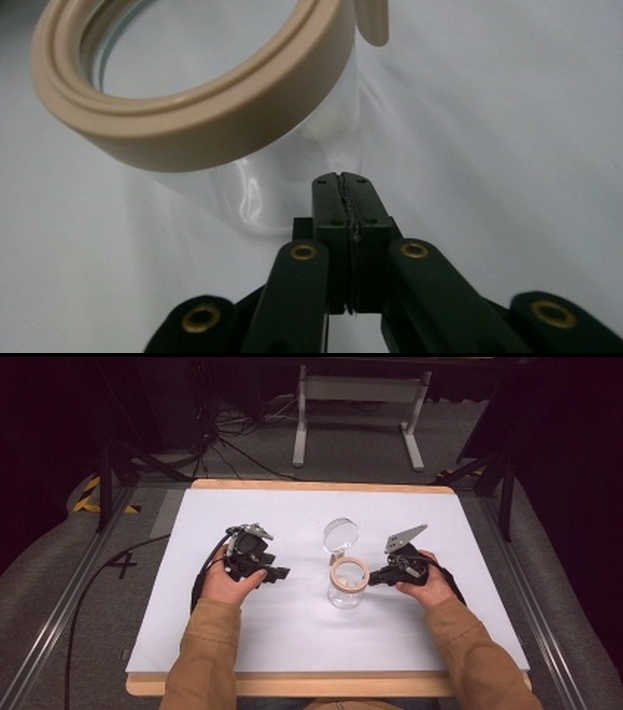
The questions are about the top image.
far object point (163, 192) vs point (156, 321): point (163, 192)
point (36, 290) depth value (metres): 0.153
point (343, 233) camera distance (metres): 0.076
